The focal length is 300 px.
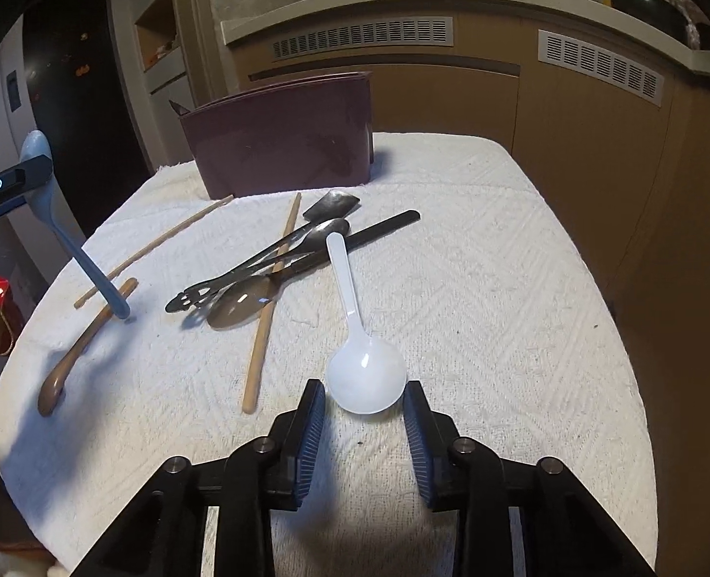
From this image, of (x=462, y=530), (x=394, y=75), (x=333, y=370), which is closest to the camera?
(x=462, y=530)

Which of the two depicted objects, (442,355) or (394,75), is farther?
(394,75)

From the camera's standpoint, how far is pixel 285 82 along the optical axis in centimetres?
26.0

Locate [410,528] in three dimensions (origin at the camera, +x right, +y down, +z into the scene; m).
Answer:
(0.020, 0.088, 0.083)

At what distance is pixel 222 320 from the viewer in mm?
166

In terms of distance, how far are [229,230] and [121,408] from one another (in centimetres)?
16.9

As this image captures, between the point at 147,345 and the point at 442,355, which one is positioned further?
the point at 147,345

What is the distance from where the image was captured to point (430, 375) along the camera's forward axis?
129mm

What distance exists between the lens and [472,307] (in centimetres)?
15.6

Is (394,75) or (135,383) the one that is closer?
(135,383)

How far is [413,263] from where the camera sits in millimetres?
185

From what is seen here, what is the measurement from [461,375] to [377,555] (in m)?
0.09

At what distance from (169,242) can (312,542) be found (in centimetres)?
27.0

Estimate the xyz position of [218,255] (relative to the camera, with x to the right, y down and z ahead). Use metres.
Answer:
(-0.107, -0.027, 0.217)

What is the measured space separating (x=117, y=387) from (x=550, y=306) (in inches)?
10.61

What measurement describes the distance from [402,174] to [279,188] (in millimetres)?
120

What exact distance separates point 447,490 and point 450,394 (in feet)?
0.22

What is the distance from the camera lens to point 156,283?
20.3 centimetres

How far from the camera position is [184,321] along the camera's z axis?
0.17 m

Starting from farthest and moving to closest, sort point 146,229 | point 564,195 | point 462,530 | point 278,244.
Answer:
point 564,195
point 146,229
point 278,244
point 462,530

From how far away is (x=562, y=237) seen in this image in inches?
7.61

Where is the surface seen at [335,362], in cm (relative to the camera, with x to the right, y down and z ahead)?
(-0.9, 3.3, 13.1)

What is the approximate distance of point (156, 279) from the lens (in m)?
0.21
